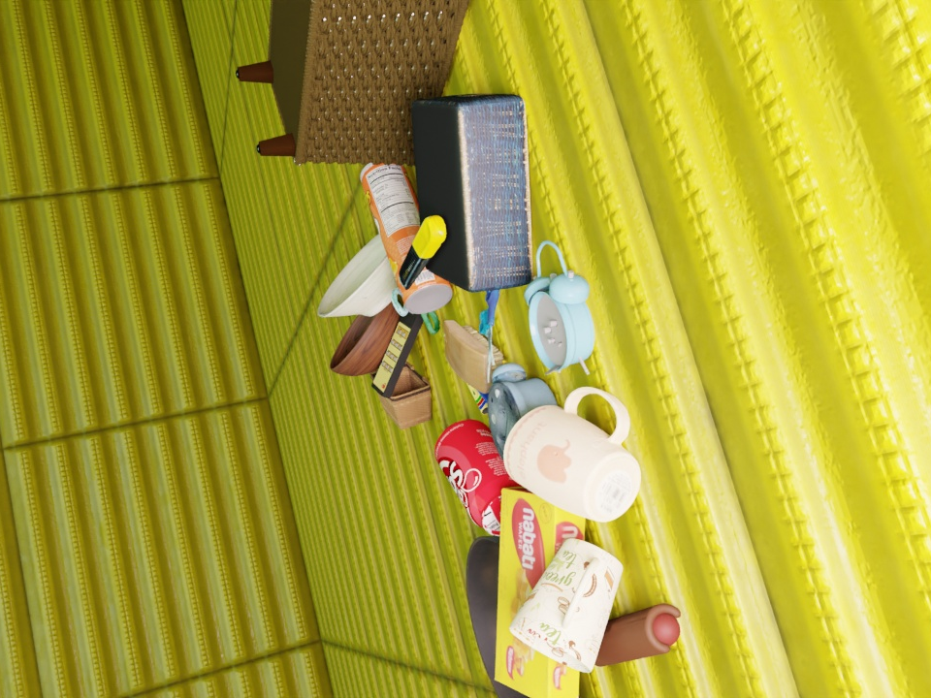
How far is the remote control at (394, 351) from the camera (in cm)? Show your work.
Edges: (414, 314), (380, 395)
Physical span across the view: about 12.4 cm
Span in the image = sqrt((414 - 380)^2 + (395 - 314)^2) = 88 px
Focal length: about 890 px
Distance from the camera = focal length * physical span / span in the image = 890 * 12.4 / 88 = 125.4 cm
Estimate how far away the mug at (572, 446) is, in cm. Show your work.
Edges: (504, 463), (638, 463)
Physical span across the view: about 11.9 cm
Span in the image = 638 - 504 = 134 px
Distance from the camera = focal length * physical span / span in the image = 890 * 11.9 / 134 = 79.0 cm
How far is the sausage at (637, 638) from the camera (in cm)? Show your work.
Edges: (600, 645), (680, 627)
Physical span across the view: about 7.2 cm
Span in the image = sqrt((680 - 600)^2 + (645 - 627)^2) = 82 px
Distance from the camera = focal length * physical span / span in the image = 890 * 7.2 / 82 = 78.1 cm
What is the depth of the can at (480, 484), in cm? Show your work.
Edges: (446, 427), (499, 533)
Physical span across the view: about 13.6 cm
Span in the image = sqrt((499 - 446)^2 + (533 - 427)^2) = 119 px
Distance from the camera = focal length * physical span / span in the image = 890 * 13.6 / 119 = 101.7 cm
